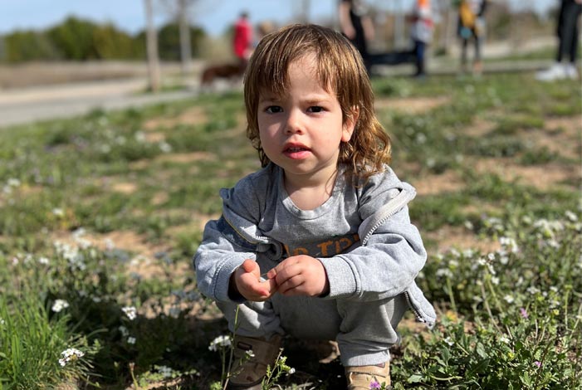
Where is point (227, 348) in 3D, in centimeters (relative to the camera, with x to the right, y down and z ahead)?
(-26, 61, 238)

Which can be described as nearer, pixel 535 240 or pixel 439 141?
pixel 535 240

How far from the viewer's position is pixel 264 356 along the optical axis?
7.14 feet

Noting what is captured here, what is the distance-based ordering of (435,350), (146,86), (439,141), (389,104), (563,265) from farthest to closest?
(146,86) > (389,104) > (439,141) > (563,265) > (435,350)

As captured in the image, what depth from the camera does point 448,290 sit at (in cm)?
268

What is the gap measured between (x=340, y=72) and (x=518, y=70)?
10.3m

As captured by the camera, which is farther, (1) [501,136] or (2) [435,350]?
(1) [501,136]

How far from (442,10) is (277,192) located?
33695 mm

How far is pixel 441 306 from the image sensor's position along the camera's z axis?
2770 millimetres

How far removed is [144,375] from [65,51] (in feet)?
126

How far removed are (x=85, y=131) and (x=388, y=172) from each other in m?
5.85

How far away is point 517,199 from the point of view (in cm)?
429

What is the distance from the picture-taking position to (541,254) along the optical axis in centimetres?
291

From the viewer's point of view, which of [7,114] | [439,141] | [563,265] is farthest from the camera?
[7,114]

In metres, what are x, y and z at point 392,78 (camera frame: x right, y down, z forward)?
(1.66, -1.92, 9.80)

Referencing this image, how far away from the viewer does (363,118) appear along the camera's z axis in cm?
211

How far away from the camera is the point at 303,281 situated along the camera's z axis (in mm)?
1724

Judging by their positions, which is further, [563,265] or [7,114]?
[7,114]

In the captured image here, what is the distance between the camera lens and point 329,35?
78.5 inches

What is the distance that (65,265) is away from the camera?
285 cm

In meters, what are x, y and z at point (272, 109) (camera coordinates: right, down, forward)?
(-0.06, -0.28, 1.97)

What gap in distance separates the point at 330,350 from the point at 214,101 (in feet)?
26.1

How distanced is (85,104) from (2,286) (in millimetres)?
12334
